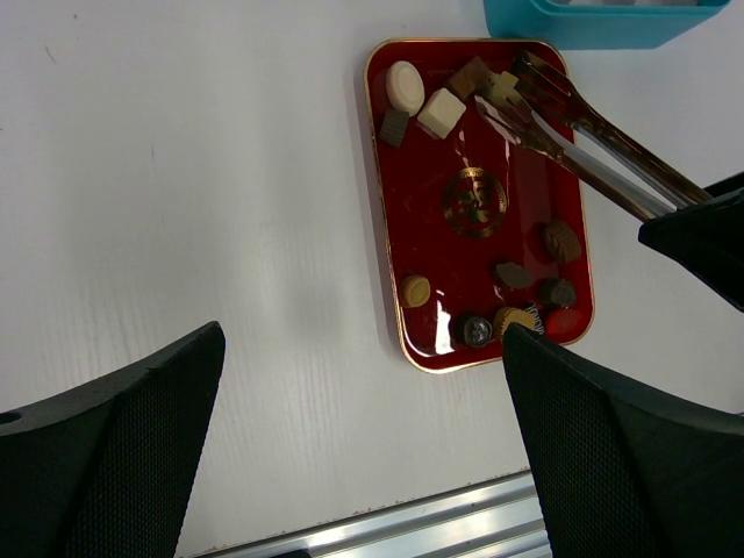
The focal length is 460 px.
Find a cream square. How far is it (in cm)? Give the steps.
Pixel: (441, 113)
Edge pixels: (428, 132), (453, 95)
Span in the image = sqrt((453 - 428)^2 + (132 - 95)^2) = 45 px
Actual span: about 3.1 cm
Depth = focal length * actual span / span in the image = 460 * 3.1 / 45 = 31.7 cm
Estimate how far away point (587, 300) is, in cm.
36.2
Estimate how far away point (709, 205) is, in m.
0.234
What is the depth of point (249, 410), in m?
0.308
